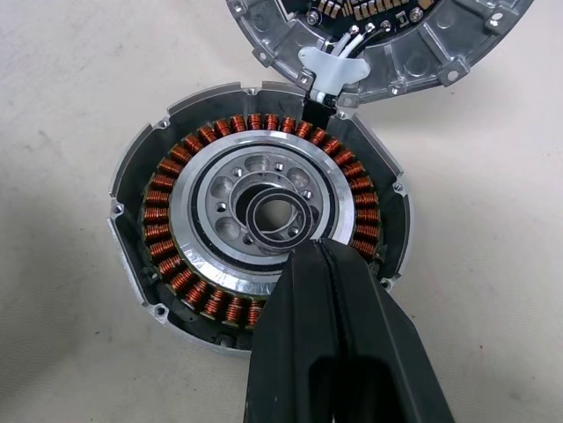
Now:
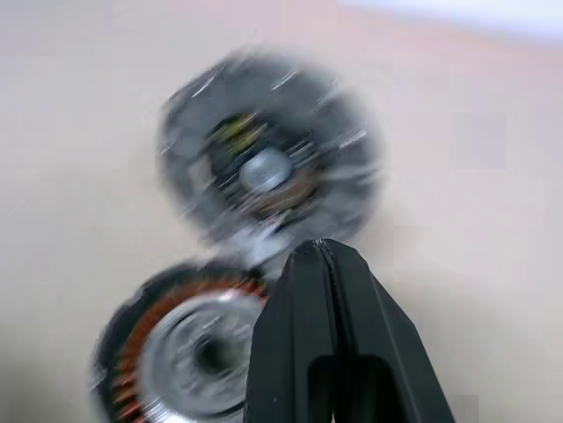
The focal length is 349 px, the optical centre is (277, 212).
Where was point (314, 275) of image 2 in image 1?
on the gripper
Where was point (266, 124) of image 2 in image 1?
out of view
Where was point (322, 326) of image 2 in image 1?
on the gripper
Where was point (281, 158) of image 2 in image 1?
out of view
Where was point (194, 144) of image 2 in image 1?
out of view
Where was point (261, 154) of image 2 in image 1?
out of view
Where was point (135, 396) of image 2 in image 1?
[168, 232]
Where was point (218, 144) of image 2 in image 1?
out of view
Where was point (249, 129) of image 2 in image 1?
out of view
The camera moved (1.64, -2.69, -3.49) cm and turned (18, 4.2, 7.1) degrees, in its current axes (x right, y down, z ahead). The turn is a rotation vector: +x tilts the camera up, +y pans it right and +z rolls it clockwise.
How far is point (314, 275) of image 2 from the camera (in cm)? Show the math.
In image 1: it moves with the camera, so can't triangulate
Depth by eye ~ 7.5 cm
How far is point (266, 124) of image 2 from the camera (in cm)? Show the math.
In image 1: out of view, so can't triangulate
Depth by eye ~ 13.8 cm
